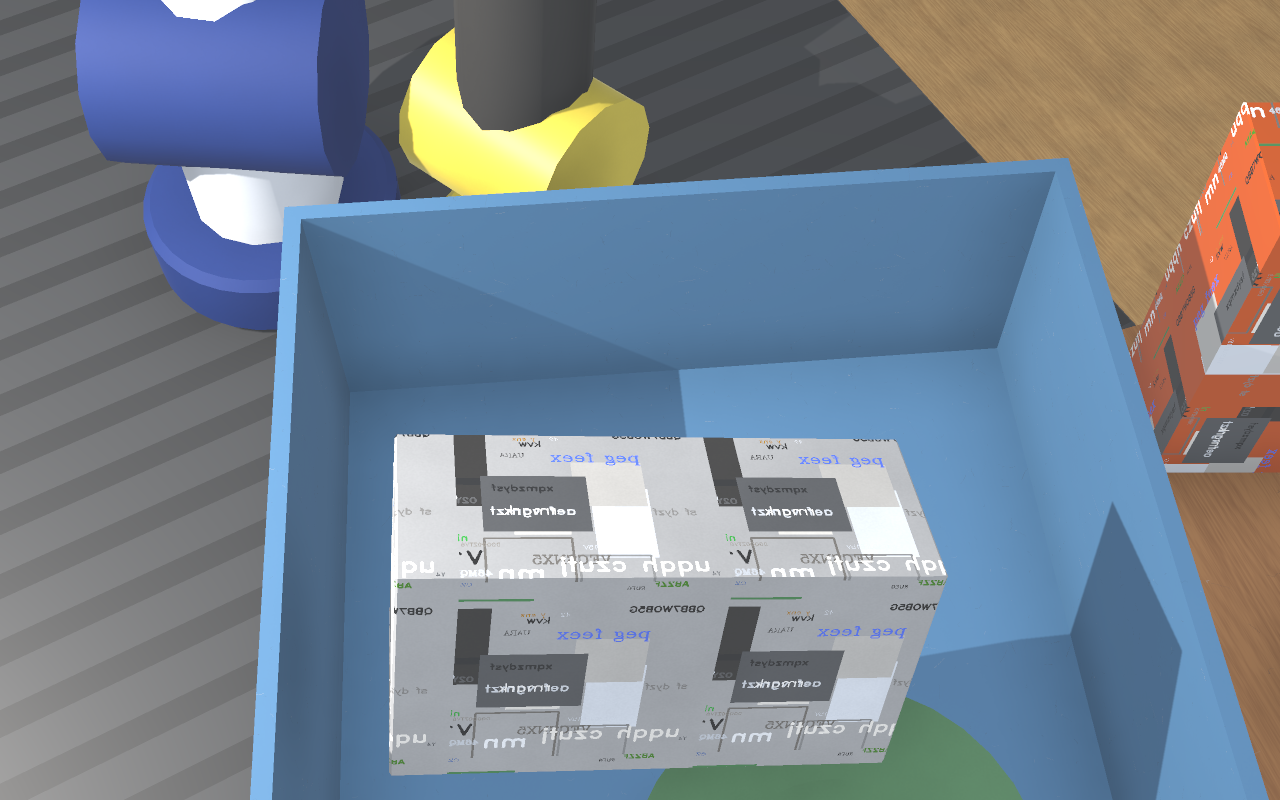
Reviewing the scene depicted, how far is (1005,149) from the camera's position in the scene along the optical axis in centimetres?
190.5

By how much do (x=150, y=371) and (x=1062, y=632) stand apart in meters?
0.406

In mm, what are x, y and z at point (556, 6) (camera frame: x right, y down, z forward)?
(-30, -142, 559)

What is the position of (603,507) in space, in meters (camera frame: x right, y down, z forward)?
(-0.011, 0.033, 0.475)

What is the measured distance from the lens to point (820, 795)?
548 mm

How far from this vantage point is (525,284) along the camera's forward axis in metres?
0.625

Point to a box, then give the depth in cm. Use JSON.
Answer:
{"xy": [652, 602], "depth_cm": 46.2}

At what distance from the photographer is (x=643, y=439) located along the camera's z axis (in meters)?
0.503

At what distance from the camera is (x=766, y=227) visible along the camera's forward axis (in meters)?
0.607

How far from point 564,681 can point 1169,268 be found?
32.0cm

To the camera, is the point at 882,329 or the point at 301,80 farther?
the point at 882,329

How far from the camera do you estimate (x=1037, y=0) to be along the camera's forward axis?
205.1cm

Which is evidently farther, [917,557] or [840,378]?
[840,378]

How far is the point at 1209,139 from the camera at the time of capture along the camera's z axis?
191.4 centimetres

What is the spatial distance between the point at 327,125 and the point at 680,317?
0.164 metres

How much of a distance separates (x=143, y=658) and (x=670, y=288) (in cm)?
25.7

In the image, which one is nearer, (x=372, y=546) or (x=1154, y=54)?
(x=372, y=546)

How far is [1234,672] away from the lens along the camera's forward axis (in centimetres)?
60.8
